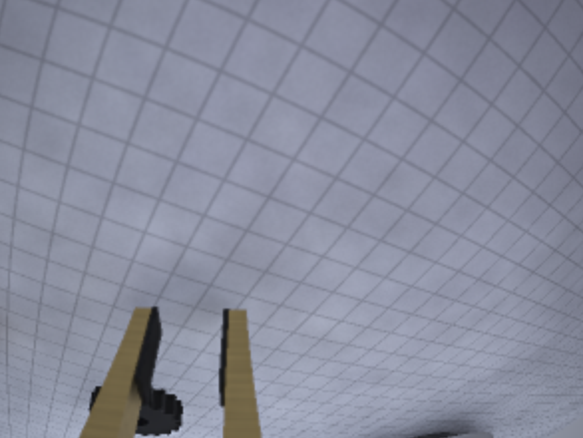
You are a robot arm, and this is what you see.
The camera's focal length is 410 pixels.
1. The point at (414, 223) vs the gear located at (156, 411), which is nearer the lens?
point at (414, 223)
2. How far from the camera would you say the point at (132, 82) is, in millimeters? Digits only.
85
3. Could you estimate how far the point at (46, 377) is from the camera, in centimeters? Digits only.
16.8
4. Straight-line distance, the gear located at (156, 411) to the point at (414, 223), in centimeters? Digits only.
14.2
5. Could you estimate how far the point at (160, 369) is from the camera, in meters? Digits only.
0.166
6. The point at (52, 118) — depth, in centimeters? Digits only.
8.7
